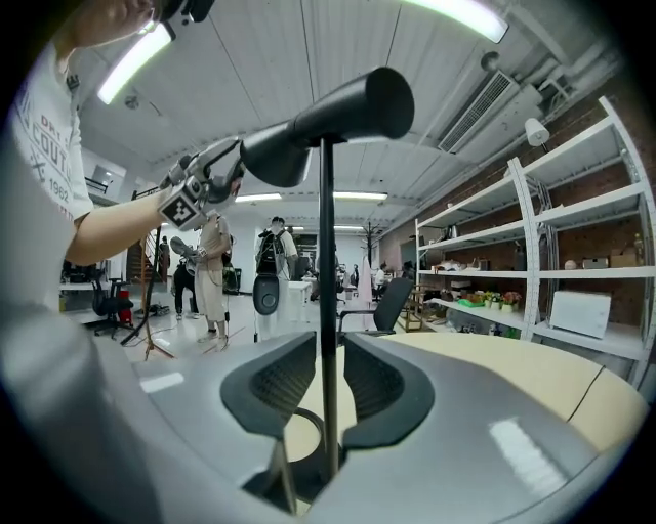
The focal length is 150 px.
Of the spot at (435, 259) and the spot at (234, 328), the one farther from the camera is the spot at (435, 259).
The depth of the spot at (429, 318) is 7.0 ft.
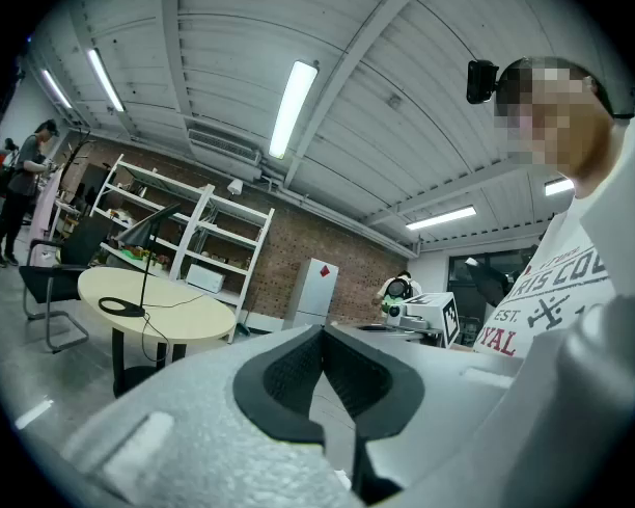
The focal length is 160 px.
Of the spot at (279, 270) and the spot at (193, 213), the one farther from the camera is the spot at (279, 270).
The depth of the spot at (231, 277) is 7.6 ft.
